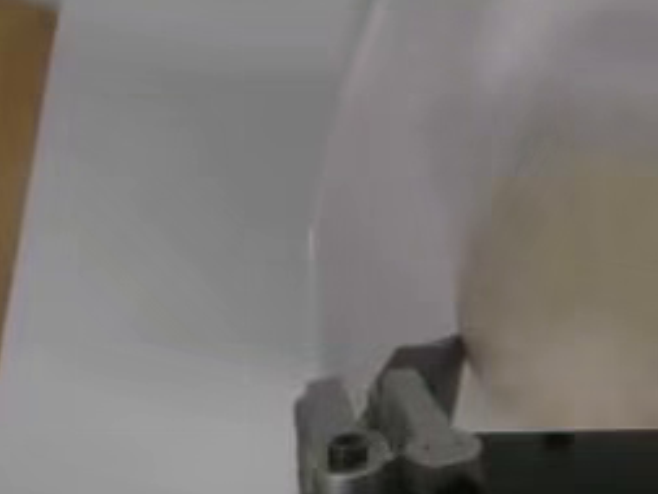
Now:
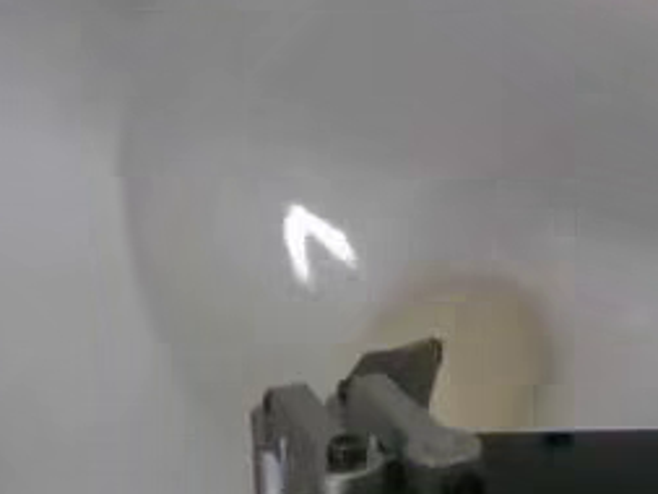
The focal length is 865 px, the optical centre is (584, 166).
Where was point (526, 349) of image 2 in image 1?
out of view
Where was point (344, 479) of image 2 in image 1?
on the gripper
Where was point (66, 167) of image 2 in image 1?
[234, 319]
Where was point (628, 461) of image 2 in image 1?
on the gripper
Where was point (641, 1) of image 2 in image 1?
out of view
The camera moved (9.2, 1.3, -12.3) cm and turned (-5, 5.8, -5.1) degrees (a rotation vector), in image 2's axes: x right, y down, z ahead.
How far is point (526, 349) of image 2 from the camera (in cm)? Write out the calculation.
Match in image 1: out of view, so can't triangulate
Estimated depth ≈ 38.4 cm
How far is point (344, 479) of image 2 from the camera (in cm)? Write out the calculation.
Match in image 1: it moves with the camera, so can't triangulate
Estimated depth ≈ 14.1 cm
